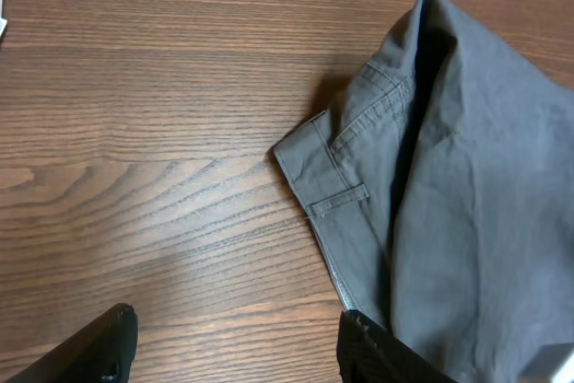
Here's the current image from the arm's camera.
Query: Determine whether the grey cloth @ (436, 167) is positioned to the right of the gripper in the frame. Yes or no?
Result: Yes
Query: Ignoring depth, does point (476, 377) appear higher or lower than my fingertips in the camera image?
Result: Lower
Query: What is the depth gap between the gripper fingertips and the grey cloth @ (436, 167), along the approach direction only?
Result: 152 millimeters
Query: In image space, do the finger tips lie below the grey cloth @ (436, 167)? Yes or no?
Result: Yes
